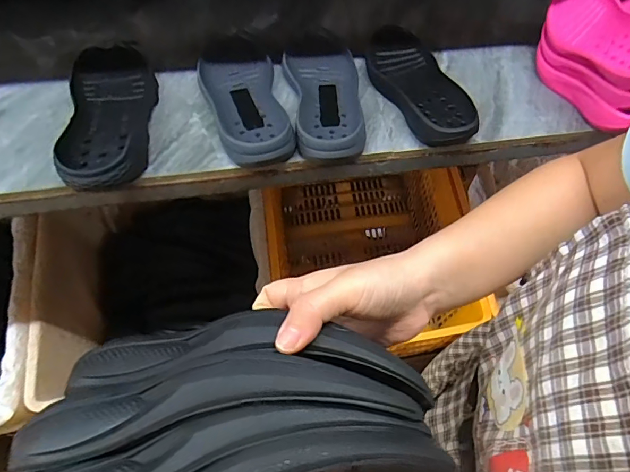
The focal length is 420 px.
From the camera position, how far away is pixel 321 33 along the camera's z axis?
28.67 inches

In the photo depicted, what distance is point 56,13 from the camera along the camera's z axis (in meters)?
0.927

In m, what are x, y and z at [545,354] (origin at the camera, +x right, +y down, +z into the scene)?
(0.127, 0.066, 0.215)

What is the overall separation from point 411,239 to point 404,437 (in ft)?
4.150

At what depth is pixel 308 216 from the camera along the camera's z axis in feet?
4.723

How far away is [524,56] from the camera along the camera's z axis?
27.27 inches

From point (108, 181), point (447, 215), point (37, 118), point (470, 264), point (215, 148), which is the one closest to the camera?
point (470, 264)

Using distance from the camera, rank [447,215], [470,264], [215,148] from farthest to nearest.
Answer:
[447,215] > [215,148] > [470,264]

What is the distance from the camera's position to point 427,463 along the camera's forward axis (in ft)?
0.690

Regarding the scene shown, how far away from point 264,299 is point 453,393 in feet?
0.803

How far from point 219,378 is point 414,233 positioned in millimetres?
1221

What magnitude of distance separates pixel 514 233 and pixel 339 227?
1.127m

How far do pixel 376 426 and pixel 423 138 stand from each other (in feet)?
1.395

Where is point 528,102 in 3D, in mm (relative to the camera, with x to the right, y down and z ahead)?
(332, -207, 621)

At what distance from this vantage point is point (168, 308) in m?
1.085

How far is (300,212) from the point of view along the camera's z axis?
4.693 feet

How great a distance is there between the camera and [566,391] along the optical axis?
0.192 meters

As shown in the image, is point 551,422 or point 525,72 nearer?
point 551,422

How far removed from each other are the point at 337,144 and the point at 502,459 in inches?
15.49

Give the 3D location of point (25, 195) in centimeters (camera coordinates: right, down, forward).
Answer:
(-34.1, -4.8, 57.9)

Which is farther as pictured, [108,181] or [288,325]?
[108,181]

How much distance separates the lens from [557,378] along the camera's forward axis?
0.200 m
